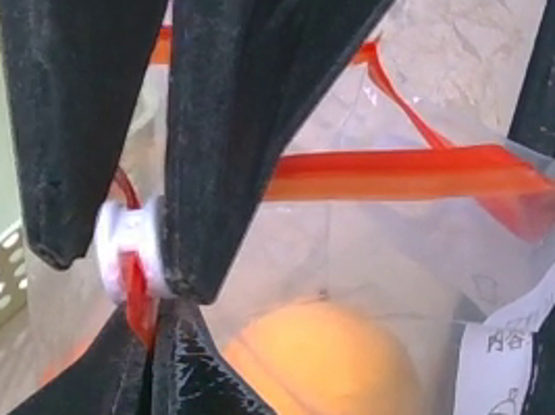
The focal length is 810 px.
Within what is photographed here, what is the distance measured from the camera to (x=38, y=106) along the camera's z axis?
11.0 centimetres

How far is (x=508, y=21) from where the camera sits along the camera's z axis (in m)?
0.551

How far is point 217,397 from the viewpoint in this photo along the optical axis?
0.308 feet

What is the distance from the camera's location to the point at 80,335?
1.323ft

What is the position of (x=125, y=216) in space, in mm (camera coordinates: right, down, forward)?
(-23, 1, 121)

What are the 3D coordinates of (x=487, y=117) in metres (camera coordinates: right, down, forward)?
(0.128, -0.056, 0.508)

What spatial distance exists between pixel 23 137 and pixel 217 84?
0.032m

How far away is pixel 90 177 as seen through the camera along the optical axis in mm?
122

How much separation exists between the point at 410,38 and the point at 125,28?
1.415 ft

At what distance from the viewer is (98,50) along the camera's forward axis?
0.119 metres

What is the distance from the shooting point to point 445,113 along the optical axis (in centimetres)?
50.4

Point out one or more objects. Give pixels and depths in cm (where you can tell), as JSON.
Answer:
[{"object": "red zipper", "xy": [402, 169]}, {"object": "white slider", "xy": [117, 245], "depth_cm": 12.0}]

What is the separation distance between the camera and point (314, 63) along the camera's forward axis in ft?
0.415
